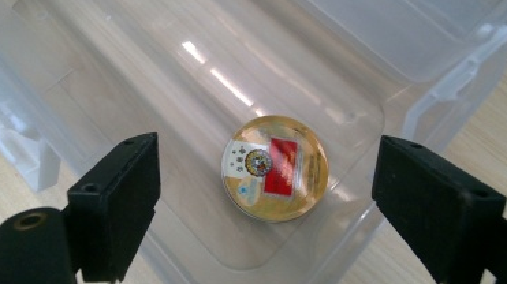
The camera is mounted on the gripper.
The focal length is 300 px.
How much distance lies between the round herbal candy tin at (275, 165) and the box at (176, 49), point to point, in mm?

131

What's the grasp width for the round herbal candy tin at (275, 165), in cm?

7.0

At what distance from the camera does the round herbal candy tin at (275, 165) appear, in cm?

20.0

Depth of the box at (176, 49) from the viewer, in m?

0.252

